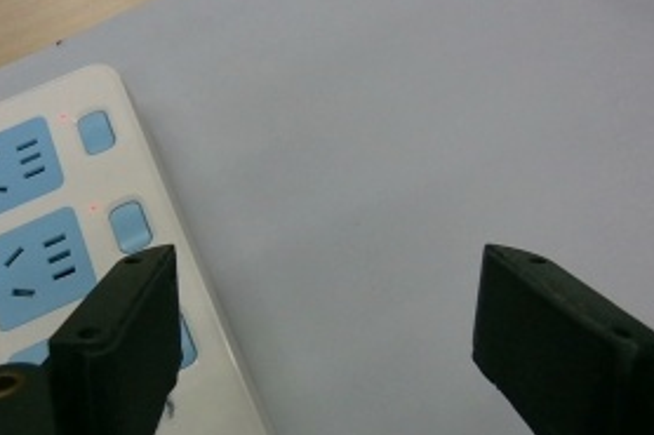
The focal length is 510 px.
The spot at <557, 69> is 0 cm above the tabletop.
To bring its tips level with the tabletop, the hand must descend 7 cm.
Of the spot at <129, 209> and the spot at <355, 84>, the spot at <129, 209> is higher.
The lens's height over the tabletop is 18 cm.
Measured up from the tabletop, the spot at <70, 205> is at 3 cm.
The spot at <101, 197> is 3 cm above the tabletop.
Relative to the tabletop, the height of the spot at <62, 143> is 3 cm.
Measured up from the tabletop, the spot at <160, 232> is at 3 cm.
